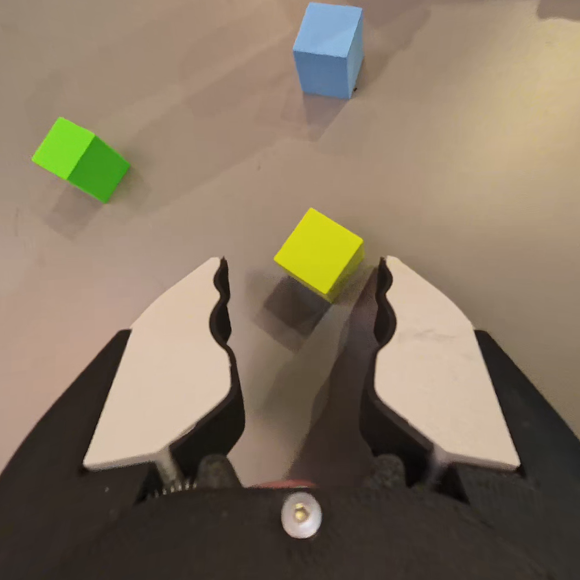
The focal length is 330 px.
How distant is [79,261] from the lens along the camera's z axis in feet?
0.58

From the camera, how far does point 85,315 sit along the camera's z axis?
171 mm

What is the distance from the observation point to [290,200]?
6.22 inches

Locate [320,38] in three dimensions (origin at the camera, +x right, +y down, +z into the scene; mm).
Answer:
(14, -109, 141)

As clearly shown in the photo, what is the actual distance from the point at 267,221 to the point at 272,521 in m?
0.13

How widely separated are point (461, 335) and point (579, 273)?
82mm

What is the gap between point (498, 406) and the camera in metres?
0.07

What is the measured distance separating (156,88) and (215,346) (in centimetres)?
17.3

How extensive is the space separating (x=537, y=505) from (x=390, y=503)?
0.99 inches

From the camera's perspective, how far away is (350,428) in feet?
0.44

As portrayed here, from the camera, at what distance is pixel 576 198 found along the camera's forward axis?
13.0cm

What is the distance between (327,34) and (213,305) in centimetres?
12.8

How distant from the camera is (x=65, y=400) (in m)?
0.07

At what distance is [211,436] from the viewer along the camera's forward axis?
0.07m

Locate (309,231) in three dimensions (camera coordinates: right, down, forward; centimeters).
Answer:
(0.8, -2.2, 12.6)

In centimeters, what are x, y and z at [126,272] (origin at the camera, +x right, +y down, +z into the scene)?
(-8.2, -0.8, 17.1)

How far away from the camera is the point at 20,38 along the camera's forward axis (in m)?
0.22
